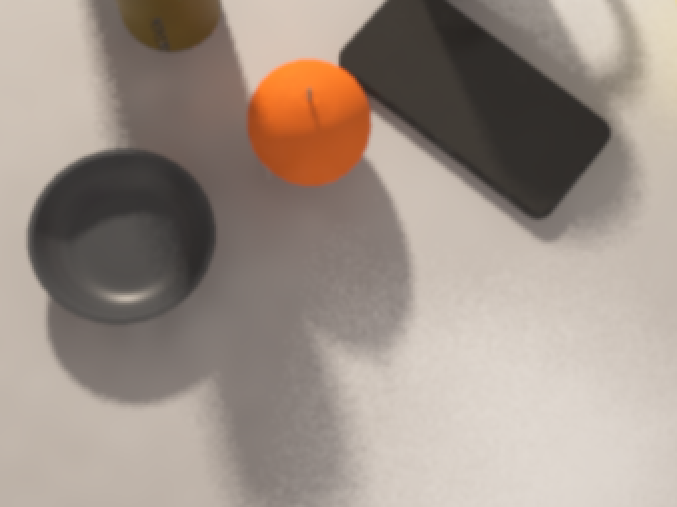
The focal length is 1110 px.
<question>From the camera, how far is the bowl at (120, 236)?</question>
<answer>0.570 meters</answer>
<question>What's the z-distance of the phone at (476, 98) from the camera?</question>
<answer>0.591 meters</answer>
<question>Say how far the bowl at (120, 236) is from the phone at (476, 98).</question>
<answer>0.198 meters</answer>
<question>Give me the range from the camera to the spot at pixel (478, 308).</question>
<answer>0.567 meters</answer>
<question>If you measured straight from the spot at pixel (378, 20) to the spot at pixel (500, 478) with a ruler, what would you get?</question>
<answer>0.250 meters</answer>
<question>Compute the depth of the spot at pixel (378, 20) in camera coordinates.</question>
<answer>0.603 meters</answer>
